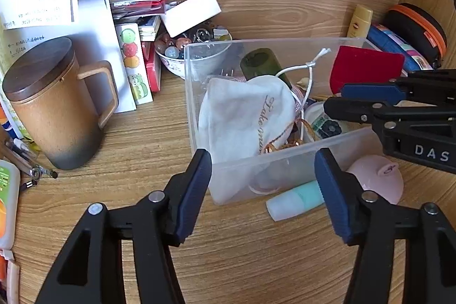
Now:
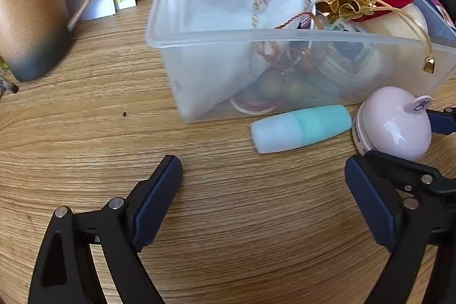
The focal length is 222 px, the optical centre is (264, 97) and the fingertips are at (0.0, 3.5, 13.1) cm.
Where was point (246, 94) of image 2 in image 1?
[259, 180]
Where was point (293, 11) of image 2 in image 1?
[287, 121]
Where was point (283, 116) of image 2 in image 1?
[287, 192]
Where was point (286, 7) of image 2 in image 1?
[282, 118]
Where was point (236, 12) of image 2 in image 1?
[246, 129]
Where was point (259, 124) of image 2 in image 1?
[272, 201]
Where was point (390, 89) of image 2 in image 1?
[367, 158]
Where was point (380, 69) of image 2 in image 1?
[357, 145]
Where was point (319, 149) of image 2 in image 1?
[316, 212]
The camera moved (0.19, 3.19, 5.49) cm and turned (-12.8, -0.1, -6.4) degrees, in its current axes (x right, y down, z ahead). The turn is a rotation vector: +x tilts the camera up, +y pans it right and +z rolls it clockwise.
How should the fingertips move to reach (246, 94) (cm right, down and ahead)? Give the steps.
Same point in image 1: (259, 180)
Lens distortion: too large to triangulate
Depth: about 12.3 cm
Right of the camera = (x - centre x) * depth / focal length = (246 - 264) * 12.3 / 222 = -1.0 cm
Down from the camera = (y - centre y) * depth / focal length = (94 - 97) * 12.3 / 222 = -0.2 cm
Offset = (right, down, depth) - fingertips = (-1.0, -0.2, 12.3) - (0.0, 3.5, 13.1) = (-1.0, -3.7, -0.8) cm
Between the fingers? no
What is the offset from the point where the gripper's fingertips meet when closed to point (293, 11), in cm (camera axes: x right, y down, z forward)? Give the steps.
Same point in image 1: (287, 121)
Lens distortion: small
Corrected for the turn = (287, 121) rotated by (12.8, 0.1, 6.4) degrees = (287, 74)
Shift in y = 74 - 11 = 63 px
Pixels from centre = 74 - 97 = -23 px
Depth = (focal length * move down - pixels from centre * move ahead) / shift = (222 * 3.19 - (-23) * 5.49) / 63 = (708.18 - (-126.27)) / 63 = 834.45 / 63 = 13.2 cm
Right of the camera: about 1.8 cm
Down from the camera: about -5.4 cm
Offset = (right, down, depth) - fingertips = (1.8, -5.4, 13.2) - (0.0, 3.5, 13.1) = (1.8, -8.9, 0.1) cm
Between the fingers? no
